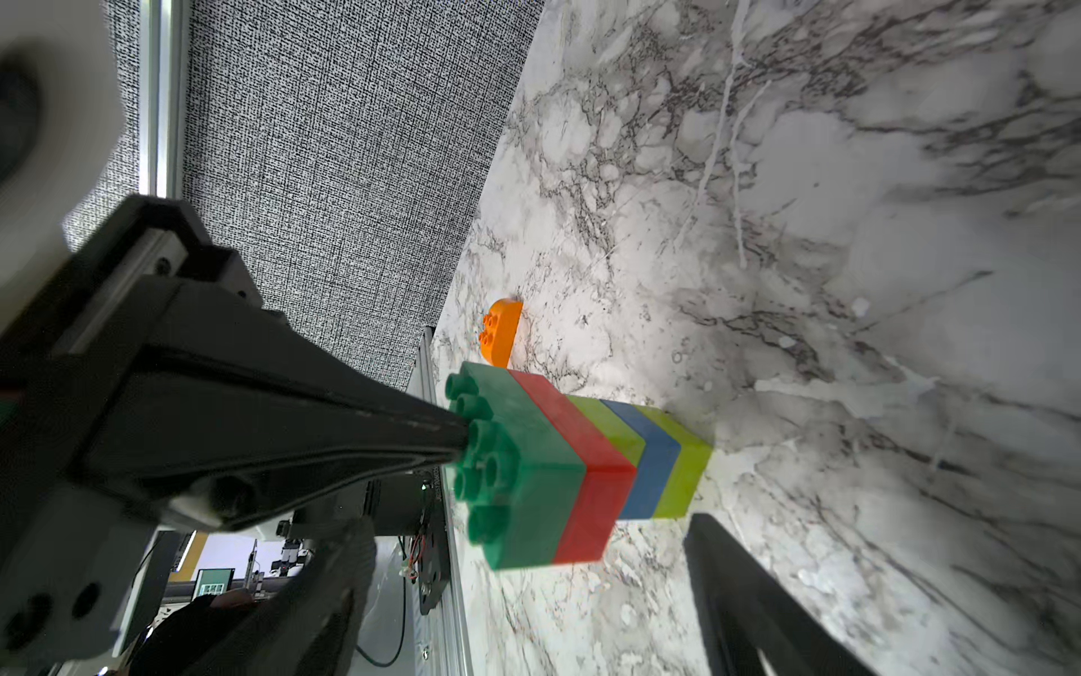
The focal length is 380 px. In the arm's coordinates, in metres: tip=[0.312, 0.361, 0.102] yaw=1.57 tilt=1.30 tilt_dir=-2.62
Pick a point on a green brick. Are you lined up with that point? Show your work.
Green brick: pixel (526, 469)
Going straight down, the gripper lands at: (753, 551)
Offset right in the image ≈ 0.004 m
Offset up in the image ≈ 0.015 m
Image right, in the arm's axes = (cos(yaw), sin(yaw)) = (cos(1.57), sin(1.57)) = (0.001, 1.000)
Image up, in the arm's axes = (-sin(yaw), cos(yaw)) = (-1.000, 0.001)
Move = offset right · image right + offset up · image up = 0.004 · (0.001, 1.000) + 0.015 · (-1.000, 0.001) = (-0.015, 0.004) m
Goal = tip + move = (0.312, 0.361) + (-0.015, 0.004) = (0.297, 0.365) m
Distance to move = √((-0.015)² + 0.004²) = 0.016 m
Lined up (within 0.02 m)? 0.016 < 0.02, so yes
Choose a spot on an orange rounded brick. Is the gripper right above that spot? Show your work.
Orange rounded brick: pixel (499, 330)
Going straight down, the gripper lands at: (753, 551)
Offset right in the image ≈ -0.184 m
Offset up in the image ≈ 0.168 m
Image right, in the arm's axes = (cos(yaw), sin(yaw)) = (cos(1.57), sin(1.57)) = (0.001, 1.000)
Image up, in the arm's axes = (-sin(yaw), cos(yaw)) = (-1.000, 0.001)
Move = offset right · image right + offset up · image up = -0.184 · (0.001, 1.000) + 0.168 · (-1.000, 0.001) = (-0.168, -0.184) m
Goal = tip + move = (0.312, 0.361) + (-0.168, -0.184) = (0.144, 0.177) m
Distance to move = √((-0.168)² + (-0.184)²) = 0.249 m
Lined up (within 0.02 m)? 0.249 ≥ 0.02, so no
